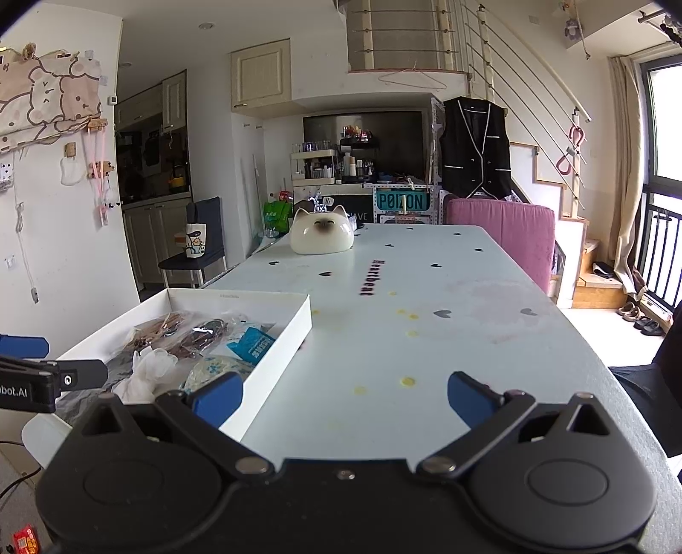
Pixel x=518, y=258 vs the box at pixel x=294, y=324, which is nearer the lens? Answer: box at pixel x=294, y=324
distance from camera to pixel x=109, y=379? Measure in feet. Answer: 1.0
Let me know the depth of pixel x=557, y=224. Measure in feet. Answer: 6.0
Which has the larger distance to the camera, pixel x=87, y=330 or pixel x=370, y=496? Answer: pixel x=87, y=330
